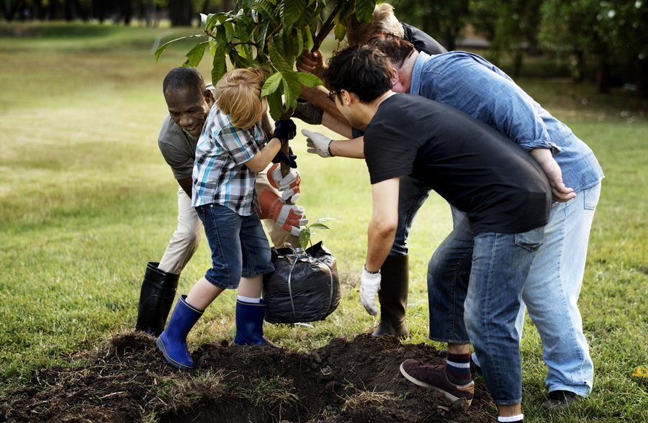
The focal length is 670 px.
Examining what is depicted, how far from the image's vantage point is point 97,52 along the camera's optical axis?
35.2m

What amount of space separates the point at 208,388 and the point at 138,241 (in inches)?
146

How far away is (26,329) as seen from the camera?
15.3 feet

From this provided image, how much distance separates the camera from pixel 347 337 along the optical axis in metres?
4.55

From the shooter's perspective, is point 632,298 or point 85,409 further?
point 632,298

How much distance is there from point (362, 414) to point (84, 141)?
11868 mm

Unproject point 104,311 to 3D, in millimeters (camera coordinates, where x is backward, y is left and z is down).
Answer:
(-4969, 1618, 741)

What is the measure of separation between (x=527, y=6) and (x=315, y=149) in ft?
66.7

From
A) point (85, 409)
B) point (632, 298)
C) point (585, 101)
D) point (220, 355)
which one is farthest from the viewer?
point (585, 101)

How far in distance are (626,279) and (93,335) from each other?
421 cm

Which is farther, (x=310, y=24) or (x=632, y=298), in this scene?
(x=632, y=298)

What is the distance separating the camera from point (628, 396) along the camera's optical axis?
12.0 feet

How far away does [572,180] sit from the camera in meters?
3.33

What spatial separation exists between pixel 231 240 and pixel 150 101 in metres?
18.2

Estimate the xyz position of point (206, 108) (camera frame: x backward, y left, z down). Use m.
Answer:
(-4.06, 0.71, -0.62)

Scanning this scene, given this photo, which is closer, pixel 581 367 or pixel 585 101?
pixel 581 367

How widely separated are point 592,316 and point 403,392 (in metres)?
2.00

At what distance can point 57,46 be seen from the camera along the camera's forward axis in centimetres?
3709

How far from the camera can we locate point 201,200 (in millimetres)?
3799

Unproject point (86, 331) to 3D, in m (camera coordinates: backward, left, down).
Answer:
(-4.61, 1.63, 0.83)

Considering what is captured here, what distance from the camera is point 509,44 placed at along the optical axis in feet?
74.9

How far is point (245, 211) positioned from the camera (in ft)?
12.7

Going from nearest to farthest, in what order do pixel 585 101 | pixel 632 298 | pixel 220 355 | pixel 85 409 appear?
1. pixel 85 409
2. pixel 220 355
3. pixel 632 298
4. pixel 585 101
